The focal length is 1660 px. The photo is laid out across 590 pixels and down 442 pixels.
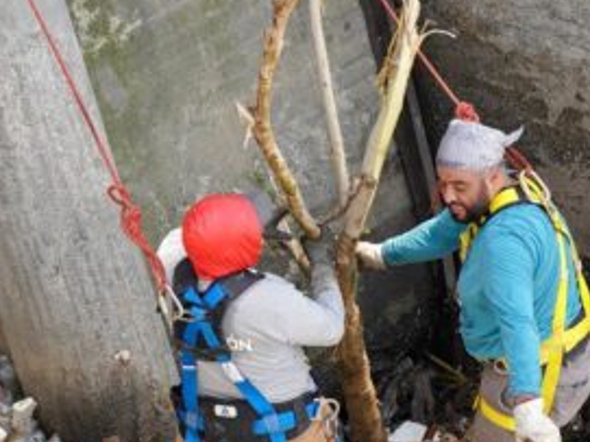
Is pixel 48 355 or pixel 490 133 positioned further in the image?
pixel 48 355

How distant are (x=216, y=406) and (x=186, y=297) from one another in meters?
0.44

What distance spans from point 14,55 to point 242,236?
133 cm

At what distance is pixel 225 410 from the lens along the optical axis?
221 inches

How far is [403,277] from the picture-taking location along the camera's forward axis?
8465 millimetres

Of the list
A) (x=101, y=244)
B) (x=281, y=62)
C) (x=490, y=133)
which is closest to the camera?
(x=490, y=133)

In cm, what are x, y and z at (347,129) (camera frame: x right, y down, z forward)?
(25, -44, 798)

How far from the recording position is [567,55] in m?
7.53

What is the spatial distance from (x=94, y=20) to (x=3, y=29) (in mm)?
917

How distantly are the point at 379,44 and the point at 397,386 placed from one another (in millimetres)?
1668

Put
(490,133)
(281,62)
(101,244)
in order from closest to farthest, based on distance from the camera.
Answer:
(490,133), (101,244), (281,62)

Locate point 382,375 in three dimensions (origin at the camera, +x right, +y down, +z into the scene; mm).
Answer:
(438, 776, 8355)

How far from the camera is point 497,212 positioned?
17.8 ft

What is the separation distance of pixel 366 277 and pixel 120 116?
1.75 m

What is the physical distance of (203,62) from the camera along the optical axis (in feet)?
24.1

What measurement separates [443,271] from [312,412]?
9.91 ft

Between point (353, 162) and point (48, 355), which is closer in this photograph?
point (48, 355)

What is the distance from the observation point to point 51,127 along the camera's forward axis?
624cm

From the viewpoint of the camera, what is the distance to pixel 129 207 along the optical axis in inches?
231

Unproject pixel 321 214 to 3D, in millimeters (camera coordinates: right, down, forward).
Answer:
(125, -31, 7965)

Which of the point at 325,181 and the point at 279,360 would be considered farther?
the point at 325,181

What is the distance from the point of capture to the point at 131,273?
6.55 m

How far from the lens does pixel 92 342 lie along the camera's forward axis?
21.9 ft
